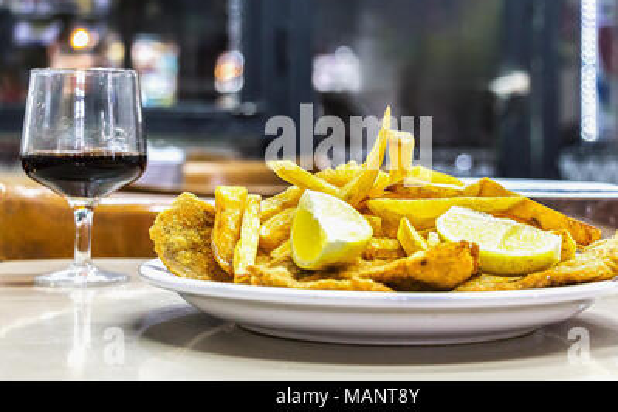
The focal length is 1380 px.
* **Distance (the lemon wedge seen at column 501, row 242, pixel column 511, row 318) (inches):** 2.0
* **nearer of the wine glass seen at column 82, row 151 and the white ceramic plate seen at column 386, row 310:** white ceramic plate
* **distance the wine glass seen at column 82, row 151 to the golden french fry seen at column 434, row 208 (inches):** 11.9
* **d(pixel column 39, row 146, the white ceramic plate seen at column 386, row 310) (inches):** 14.7
